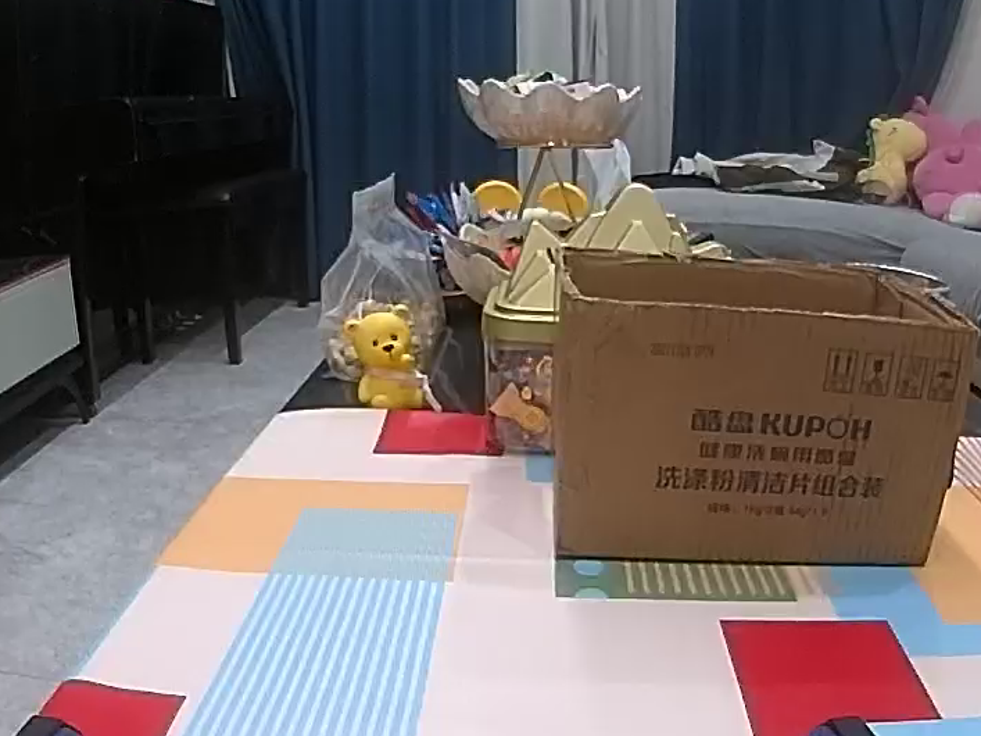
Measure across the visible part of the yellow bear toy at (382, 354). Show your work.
Physical size ≈ 8.3 cm
Edges: (373, 310), (393, 408)
Apparent size = √((393 − 373)² + (408 − 310)²) = 100 px
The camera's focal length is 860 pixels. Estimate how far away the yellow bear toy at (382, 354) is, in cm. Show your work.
Depth = focal length × physical size / apparent size = 860 × 8.3 / 100 = 71.4 cm
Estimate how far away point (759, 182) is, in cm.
219.2
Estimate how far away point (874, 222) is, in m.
2.02
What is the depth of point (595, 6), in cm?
251.4
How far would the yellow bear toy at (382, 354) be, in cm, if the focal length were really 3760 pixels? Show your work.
Depth = focal length × physical size / apparent size = 3760 × 8.3 / 100 = 312.1 cm
